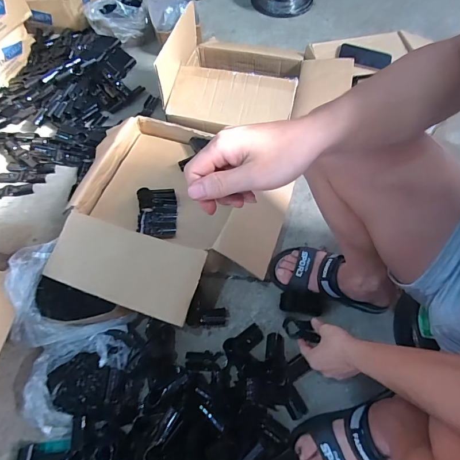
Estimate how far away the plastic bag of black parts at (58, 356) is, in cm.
61.7
